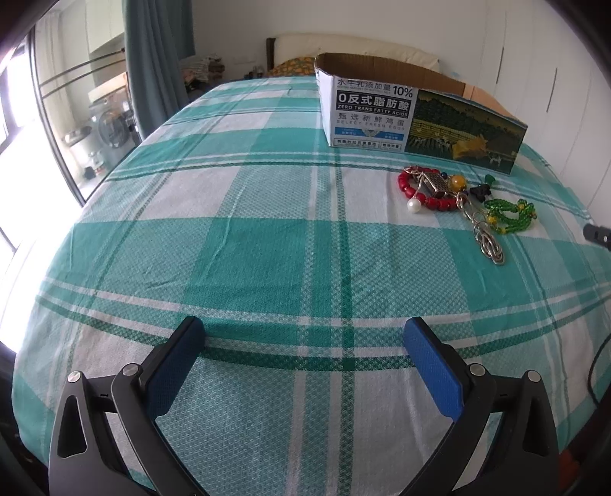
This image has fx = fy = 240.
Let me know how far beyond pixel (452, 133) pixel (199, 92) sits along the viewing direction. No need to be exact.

Roughly 143 cm

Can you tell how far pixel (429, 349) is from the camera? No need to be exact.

Roughly 8 cm

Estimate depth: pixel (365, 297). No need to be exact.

Roughly 12 cm

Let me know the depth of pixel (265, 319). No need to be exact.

Roughly 12 cm

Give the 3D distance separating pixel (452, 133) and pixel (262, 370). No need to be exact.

Roughly 29 cm

